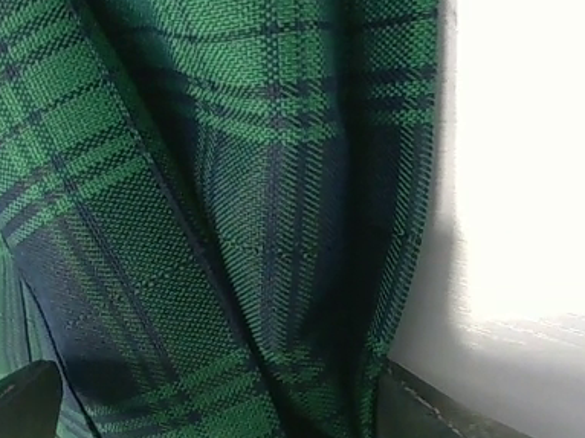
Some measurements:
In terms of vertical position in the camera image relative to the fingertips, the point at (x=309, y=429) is further down.
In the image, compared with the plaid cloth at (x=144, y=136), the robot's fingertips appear lower.
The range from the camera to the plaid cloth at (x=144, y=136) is 0.126 m.
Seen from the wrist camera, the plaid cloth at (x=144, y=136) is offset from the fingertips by 0.013 m to the left.
